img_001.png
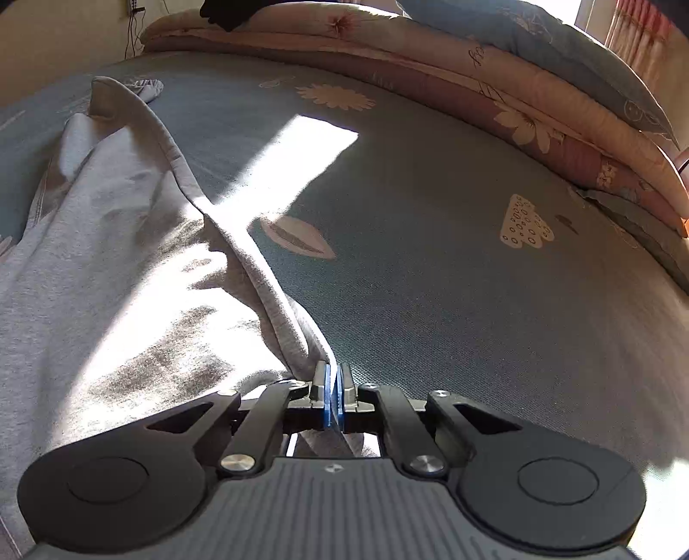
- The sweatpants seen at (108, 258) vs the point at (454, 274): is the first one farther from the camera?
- No
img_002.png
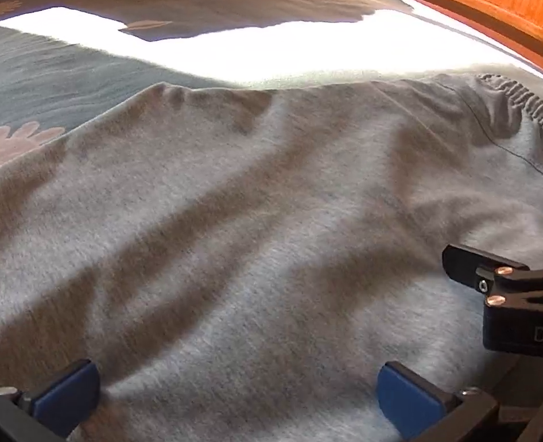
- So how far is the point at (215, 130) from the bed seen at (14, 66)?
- Roughly 279 mm
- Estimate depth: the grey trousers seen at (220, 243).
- Roughly 194 mm
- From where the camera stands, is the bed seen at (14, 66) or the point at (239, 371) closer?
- The point at (239, 371)
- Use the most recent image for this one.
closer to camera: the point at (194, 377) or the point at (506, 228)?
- The point at (194, 377)
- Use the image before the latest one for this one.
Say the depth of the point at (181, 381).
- Roughly 141 mm
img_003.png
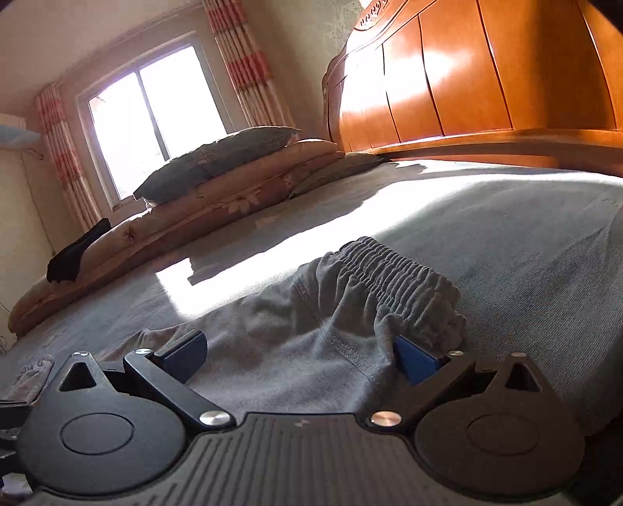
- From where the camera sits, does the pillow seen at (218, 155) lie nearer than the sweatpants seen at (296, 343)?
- No
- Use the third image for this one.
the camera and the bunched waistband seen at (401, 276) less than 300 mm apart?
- Yes
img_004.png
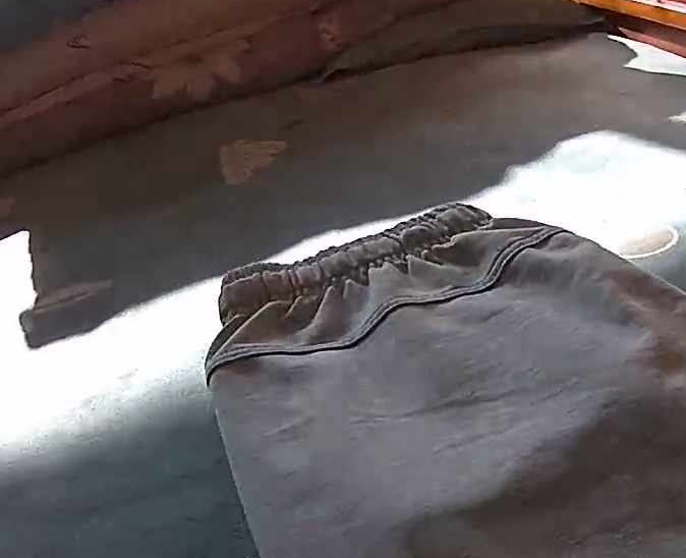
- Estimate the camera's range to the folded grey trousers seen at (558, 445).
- Roughly 245 mm
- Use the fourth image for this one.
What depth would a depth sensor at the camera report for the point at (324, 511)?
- Roughly 248 mm
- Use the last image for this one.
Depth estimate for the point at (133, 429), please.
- Roughly 390 mm
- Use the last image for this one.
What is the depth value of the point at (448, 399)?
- Roughly 290 mm
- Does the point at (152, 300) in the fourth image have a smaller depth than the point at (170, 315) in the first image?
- No
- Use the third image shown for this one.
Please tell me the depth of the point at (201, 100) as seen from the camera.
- Roughly 2345 mm
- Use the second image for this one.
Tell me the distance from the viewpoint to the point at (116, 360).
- Roughly 145 mm
